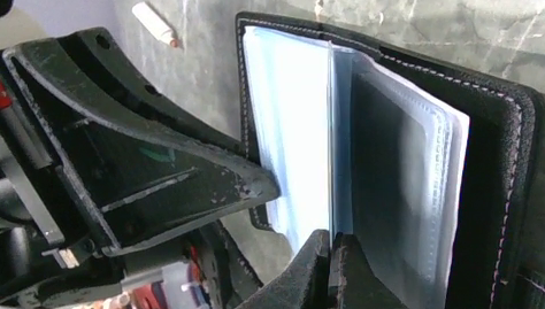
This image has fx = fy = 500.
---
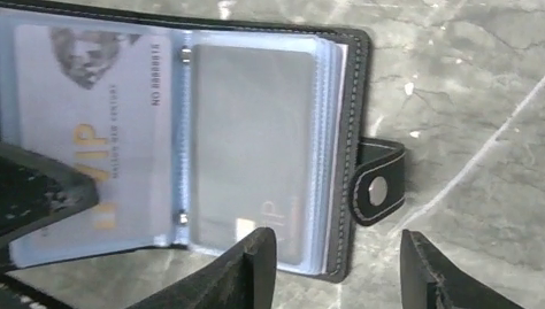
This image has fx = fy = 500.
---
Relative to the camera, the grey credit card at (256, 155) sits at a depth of 21 centimeters.
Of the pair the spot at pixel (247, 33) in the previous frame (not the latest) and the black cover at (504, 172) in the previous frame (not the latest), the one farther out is the spot at pixel (247, 33) in the previous frame (not the latest).
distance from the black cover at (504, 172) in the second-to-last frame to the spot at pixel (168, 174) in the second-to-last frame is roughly 17 centimeters
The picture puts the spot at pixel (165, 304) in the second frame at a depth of 9 centimeters.
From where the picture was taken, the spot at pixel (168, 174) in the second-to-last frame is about 24 centimeters away.
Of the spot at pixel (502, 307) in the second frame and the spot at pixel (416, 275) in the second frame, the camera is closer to the spot at pixel (502, 307) in the second frame.
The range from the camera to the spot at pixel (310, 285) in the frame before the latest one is 10 centimeters.
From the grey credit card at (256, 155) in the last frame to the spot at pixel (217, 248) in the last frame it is 5 centimeters.
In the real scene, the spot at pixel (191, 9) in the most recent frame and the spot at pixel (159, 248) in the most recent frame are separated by 11 centimeters, point to point.
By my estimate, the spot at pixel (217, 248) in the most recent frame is 23 centimeters from the camera.
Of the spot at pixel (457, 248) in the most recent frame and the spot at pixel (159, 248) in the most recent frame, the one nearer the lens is the spot at pixel (457, 248) in the most recent frame.
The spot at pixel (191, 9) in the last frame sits 22 centimeters from the camera.
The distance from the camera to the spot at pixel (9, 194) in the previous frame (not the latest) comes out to 26 centimeters.
